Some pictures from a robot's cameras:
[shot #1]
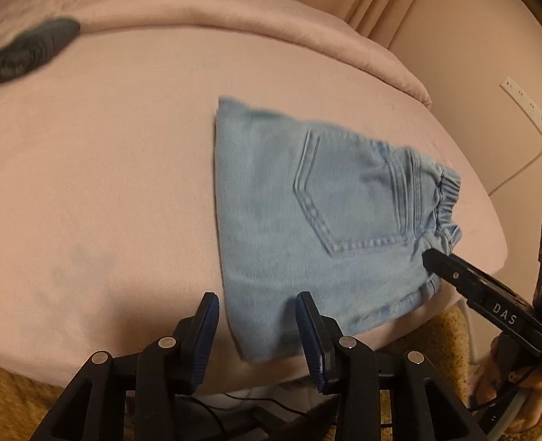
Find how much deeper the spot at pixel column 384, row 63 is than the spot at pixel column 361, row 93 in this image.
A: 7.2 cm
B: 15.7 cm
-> B
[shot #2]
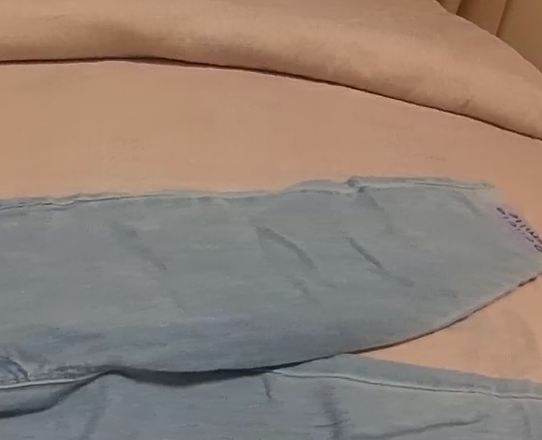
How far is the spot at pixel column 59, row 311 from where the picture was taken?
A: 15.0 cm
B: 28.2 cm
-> B
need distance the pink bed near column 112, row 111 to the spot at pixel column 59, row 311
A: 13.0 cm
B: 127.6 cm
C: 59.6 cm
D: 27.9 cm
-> D
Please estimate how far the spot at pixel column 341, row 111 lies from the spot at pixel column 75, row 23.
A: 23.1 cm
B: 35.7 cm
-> B
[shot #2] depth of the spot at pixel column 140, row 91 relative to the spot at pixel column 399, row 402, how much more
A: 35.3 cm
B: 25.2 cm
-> B
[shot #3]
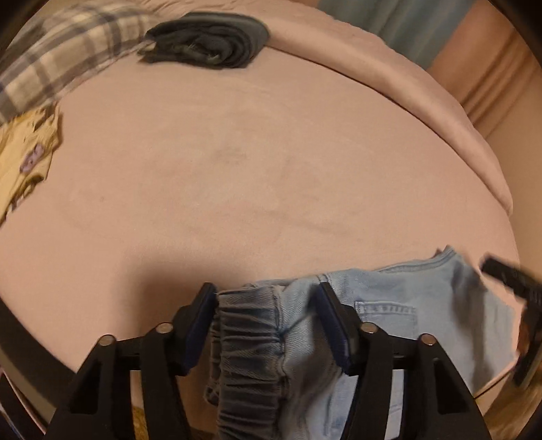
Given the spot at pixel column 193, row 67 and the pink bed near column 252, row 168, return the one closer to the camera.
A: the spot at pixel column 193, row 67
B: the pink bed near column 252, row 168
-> B
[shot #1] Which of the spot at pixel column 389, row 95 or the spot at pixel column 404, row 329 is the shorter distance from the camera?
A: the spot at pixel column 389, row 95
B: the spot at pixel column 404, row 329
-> B
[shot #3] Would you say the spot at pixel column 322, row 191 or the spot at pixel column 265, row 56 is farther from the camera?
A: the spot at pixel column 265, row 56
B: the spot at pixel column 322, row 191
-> A
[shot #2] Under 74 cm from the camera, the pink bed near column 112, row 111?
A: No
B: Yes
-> B
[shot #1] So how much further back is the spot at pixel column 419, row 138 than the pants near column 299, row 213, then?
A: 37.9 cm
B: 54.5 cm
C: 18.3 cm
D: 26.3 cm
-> D
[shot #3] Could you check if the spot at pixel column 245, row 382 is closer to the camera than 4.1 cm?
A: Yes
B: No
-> B
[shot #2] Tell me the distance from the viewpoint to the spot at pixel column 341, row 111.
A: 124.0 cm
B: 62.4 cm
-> B
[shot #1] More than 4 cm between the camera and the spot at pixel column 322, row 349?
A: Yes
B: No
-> A
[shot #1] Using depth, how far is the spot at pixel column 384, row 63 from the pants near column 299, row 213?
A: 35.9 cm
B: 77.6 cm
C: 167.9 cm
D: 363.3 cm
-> B
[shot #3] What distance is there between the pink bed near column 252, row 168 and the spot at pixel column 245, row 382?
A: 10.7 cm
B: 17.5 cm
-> B
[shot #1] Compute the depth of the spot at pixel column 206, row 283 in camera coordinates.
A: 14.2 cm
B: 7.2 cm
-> A
